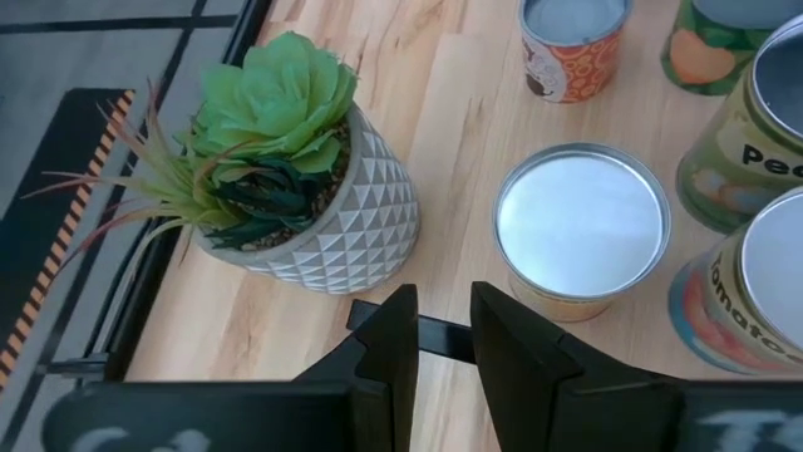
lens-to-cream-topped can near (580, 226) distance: 16.8 cm.
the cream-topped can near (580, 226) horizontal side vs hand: Right.
